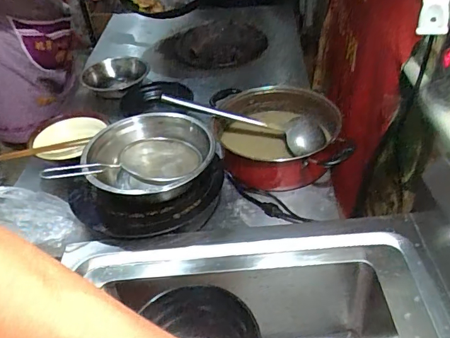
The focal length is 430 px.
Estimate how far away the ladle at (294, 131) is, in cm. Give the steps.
Edge pixels: (164, 102), (320, 126)
Physical size ≈ 32.9 cm
Size in the image = √((320 − 164)² + (126 − 102)²) = 158 px
Distance = focal length × physical size ÷ size in the image = 430 × 32.9 ÷ 158 = 89.5 cm
